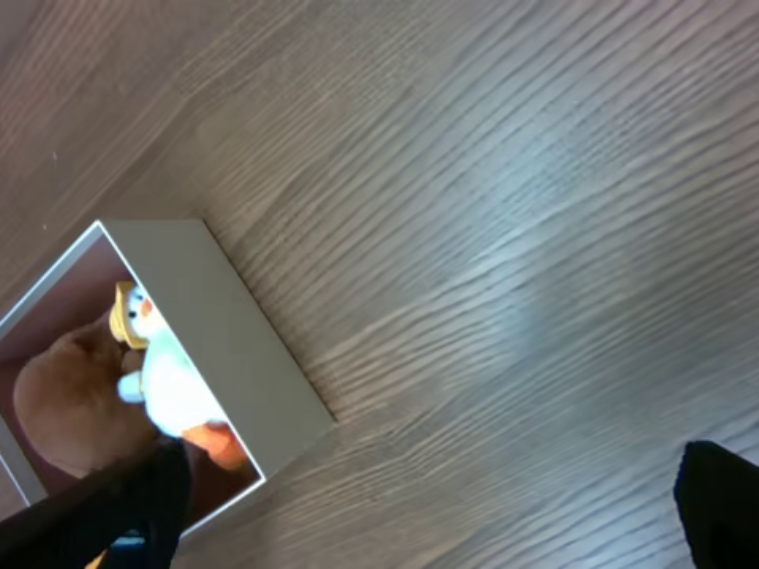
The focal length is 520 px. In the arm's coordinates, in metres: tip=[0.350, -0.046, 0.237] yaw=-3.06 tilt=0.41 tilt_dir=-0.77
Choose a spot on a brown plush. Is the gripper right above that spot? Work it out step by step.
Brown plush: pixel (87, 429)
Where the gripper would land: (533, 290)
Error right in the image ≈ -0.306 m
Error up in the image ≈ -0.104 m
Image right, in the arm's axes = (cos(yaw), sin(yaw)) = (cos(-3.06), sin(-3.06)) = (-0.997, -0.082)
Image up, in the arm's axes = (-sin(yaw), cos(yaw)) = (0.082, -0.997)
Move = error right × image right + error up × image up = -0.306 × (-0.997, -0.082) + (-0.104) × (0.082, -0.997) = (0.297, 0.129) m
Target = tip + move = (0.350, -0.046) + (0.297, 0.129) = (0.647, 0.083) m
Length of the move = √(0.297² + 0.129²) = 0.324 m
Lined up (within 0.02 m)? 0.324 ≥ 0.02, so no
